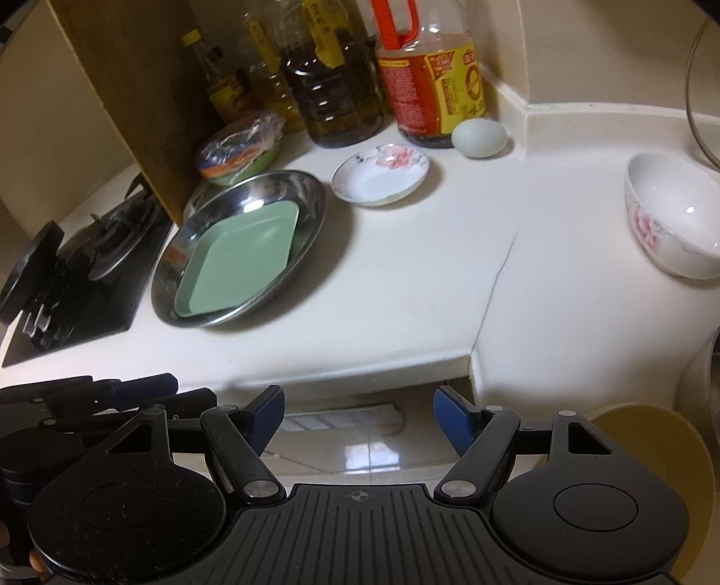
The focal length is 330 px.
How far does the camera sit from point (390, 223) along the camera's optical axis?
30.6cm

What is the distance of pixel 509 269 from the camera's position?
24.1 cm

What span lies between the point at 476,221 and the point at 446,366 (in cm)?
13.4

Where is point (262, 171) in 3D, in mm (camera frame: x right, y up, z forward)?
(-139, 201, 444)

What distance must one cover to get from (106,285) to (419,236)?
486 millimetres

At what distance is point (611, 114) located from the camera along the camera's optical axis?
242 millimetres

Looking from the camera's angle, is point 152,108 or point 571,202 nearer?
point 571,202

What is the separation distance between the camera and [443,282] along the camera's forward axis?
25.3 cm

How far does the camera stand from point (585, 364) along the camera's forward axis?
18.4cm

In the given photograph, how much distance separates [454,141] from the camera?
12.51 inches

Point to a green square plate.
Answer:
(236, 263)

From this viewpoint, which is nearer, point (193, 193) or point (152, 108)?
point (152, 108)

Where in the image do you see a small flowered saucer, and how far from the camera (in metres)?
(380, 180), 0.349 metres

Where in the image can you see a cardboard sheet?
(135, 90)

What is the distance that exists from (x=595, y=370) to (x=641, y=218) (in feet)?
0.374

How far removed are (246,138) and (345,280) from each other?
256 mm

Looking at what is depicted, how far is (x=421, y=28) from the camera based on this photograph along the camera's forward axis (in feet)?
0.797

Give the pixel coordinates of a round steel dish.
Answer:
(315,198)

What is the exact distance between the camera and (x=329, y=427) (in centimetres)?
42.9

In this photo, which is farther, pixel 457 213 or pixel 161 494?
pixel 457 213

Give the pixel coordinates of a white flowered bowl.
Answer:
(673, 214)

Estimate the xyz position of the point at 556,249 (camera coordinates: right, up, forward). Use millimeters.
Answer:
(160, 50, 237)

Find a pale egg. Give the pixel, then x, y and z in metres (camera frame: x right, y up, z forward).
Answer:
[479,140], at (0.125, 0.177, 0.302)
